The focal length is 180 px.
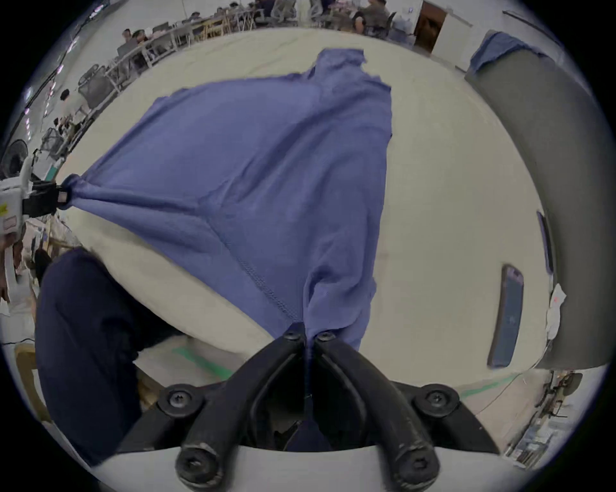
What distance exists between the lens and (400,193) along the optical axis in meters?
0.18

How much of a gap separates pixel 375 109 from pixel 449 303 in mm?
236

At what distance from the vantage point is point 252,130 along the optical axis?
0.16 m

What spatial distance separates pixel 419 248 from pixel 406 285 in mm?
41

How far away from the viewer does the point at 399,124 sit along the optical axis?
0.730 feet

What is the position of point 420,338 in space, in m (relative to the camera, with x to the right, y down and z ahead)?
(0.108, 0.089, 0.140)

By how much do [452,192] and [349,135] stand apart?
0.16 m

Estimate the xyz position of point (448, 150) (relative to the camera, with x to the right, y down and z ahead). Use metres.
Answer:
(0.232, -0.157, 0.214)

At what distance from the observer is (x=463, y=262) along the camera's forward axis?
0.16m

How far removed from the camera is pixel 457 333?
0.14 meters

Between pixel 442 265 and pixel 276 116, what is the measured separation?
23.6cm

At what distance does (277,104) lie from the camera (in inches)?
6.40

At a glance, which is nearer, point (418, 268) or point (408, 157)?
point (418, 268)

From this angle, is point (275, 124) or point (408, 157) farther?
point (408, 157)

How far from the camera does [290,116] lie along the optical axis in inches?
6.26

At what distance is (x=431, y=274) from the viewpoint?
0.506ft

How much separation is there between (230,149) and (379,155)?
0.486 ft

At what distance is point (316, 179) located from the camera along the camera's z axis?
14.2 centimetres

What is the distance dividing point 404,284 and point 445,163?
0.663ft

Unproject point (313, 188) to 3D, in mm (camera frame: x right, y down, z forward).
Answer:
(4, -45, 140)

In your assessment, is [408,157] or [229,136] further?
[408,157]
